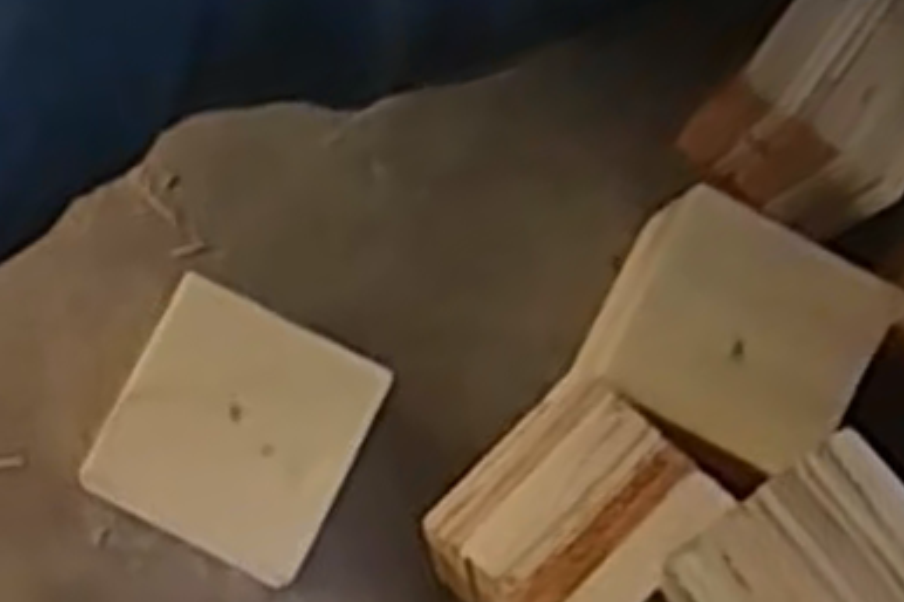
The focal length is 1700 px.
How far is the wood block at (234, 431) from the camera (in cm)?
71.3
